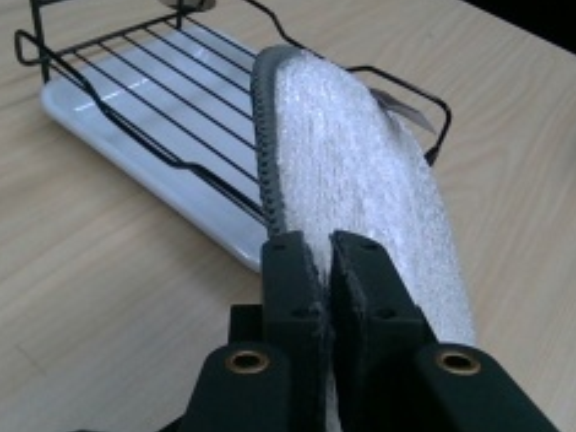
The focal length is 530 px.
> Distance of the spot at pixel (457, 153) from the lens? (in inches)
14.6
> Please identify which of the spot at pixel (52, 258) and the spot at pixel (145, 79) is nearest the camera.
spot at pixel (52, 258)
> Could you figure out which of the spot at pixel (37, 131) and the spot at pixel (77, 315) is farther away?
spot at pixel (37, 131)
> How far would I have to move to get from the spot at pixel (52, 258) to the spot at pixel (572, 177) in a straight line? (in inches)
13.4
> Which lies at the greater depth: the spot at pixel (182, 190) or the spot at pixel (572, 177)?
spot at pixel (572, 177)
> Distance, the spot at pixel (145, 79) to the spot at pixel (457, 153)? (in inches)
8.4
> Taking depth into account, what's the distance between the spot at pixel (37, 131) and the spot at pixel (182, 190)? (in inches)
3.8
